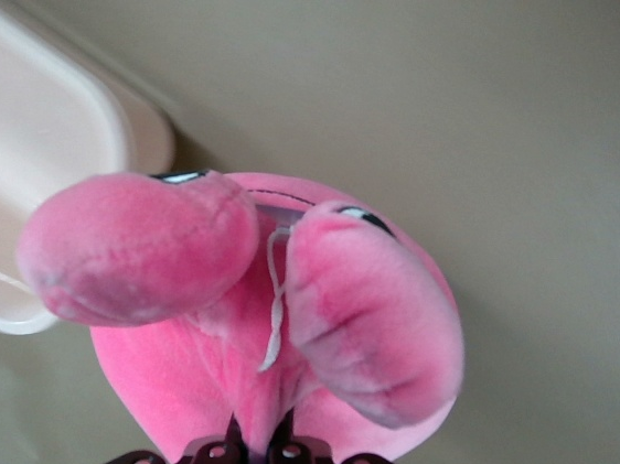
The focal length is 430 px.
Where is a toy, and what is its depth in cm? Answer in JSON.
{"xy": [255, 297], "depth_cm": 12.2}
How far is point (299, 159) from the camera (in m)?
0.422
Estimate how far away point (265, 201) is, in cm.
13.3
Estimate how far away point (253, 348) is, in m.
0.124
